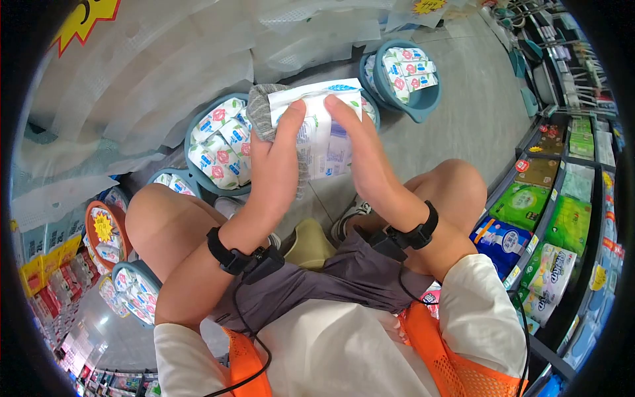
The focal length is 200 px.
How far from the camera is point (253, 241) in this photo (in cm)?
22.6

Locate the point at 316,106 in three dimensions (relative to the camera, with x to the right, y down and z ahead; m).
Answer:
(-0.004, -0.097, 0.201)

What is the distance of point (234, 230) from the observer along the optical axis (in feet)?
0.695

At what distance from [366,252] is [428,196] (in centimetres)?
18.2

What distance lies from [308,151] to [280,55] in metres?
0.274

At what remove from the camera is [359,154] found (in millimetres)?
213

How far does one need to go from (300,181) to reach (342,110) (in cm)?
11.0

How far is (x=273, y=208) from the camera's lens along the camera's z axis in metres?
0.216

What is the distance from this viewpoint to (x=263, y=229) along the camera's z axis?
226 mm

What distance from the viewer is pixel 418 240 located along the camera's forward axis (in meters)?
0.258

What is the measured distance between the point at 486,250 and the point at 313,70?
1.085 meters

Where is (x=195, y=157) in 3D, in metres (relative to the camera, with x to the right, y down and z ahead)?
(-0.319, -0.103, 0.443)

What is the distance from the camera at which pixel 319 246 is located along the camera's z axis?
605mm

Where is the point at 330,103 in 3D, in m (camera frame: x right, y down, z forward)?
(0.010, -0.099, 0.198)

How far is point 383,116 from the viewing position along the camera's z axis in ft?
2.434

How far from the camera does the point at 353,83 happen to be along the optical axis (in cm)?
20.2
